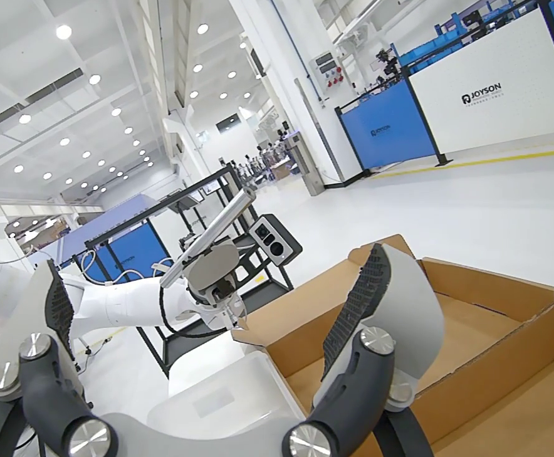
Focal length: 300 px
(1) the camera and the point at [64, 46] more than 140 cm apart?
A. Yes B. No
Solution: A.
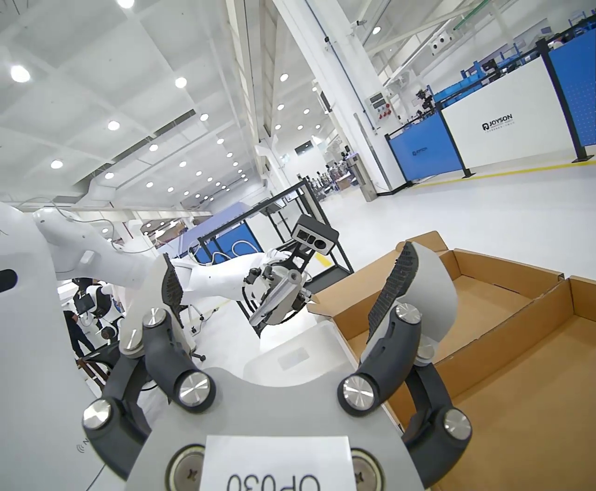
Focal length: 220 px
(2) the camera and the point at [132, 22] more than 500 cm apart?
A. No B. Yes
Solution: A.
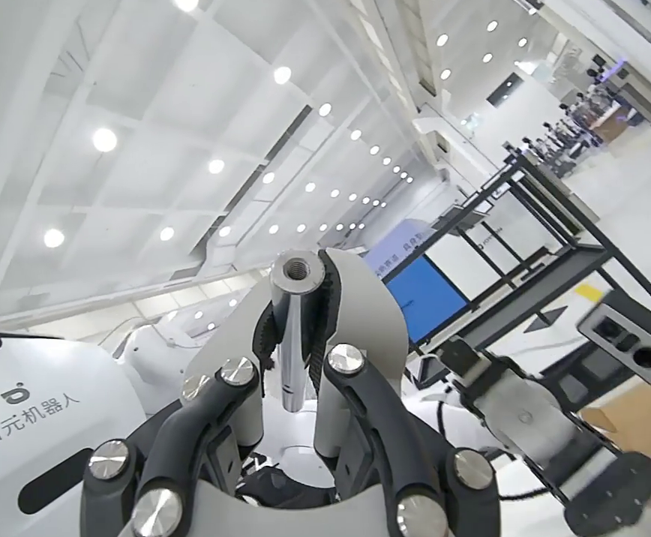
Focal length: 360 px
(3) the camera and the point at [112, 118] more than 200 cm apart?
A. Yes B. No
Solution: A.
